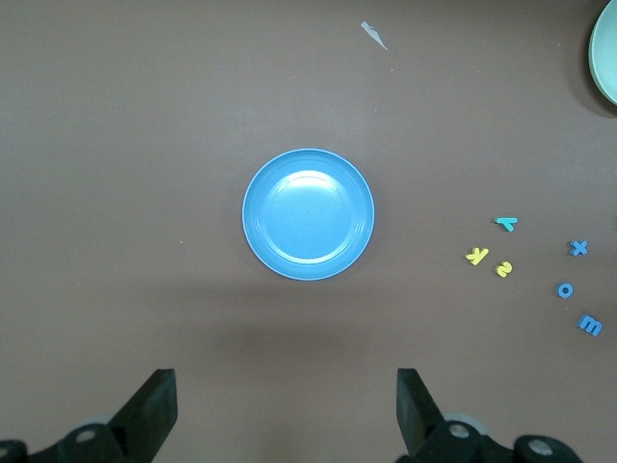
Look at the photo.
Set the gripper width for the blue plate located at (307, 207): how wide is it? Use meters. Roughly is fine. About 0.20 m, judging by the image.
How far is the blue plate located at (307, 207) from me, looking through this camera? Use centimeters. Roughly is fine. It's 57 cm away.
